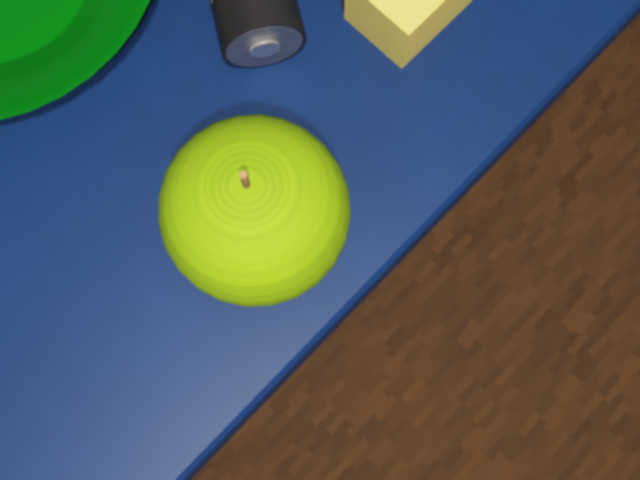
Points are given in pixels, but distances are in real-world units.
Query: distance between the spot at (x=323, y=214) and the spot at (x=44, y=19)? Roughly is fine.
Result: 15 cm
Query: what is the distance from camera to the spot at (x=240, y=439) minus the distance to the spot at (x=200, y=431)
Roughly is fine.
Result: 87 cm
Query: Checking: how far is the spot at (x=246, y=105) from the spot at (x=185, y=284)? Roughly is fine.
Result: 7 cm
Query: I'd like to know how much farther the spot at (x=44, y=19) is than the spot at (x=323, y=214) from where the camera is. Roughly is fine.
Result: 7 cm
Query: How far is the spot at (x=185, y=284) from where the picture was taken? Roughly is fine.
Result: 30 cm
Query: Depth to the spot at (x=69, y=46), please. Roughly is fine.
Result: 31 cm
